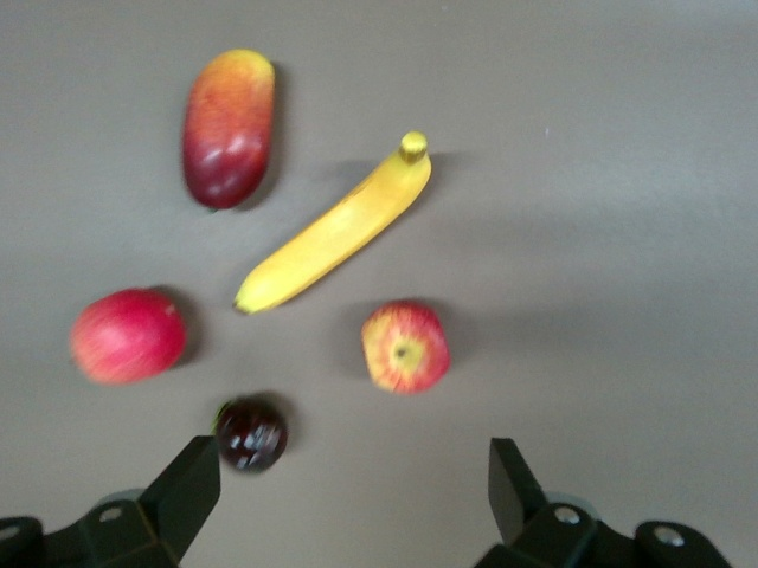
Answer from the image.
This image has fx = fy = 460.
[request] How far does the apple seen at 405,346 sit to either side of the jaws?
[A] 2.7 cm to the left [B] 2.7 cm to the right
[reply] [B]
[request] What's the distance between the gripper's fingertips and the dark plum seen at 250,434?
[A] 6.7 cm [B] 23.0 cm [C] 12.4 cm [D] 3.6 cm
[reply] [B]
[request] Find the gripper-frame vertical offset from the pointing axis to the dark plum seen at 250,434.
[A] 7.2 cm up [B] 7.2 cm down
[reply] [B]
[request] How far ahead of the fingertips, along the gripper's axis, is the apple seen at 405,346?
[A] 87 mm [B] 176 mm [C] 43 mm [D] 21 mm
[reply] [B]
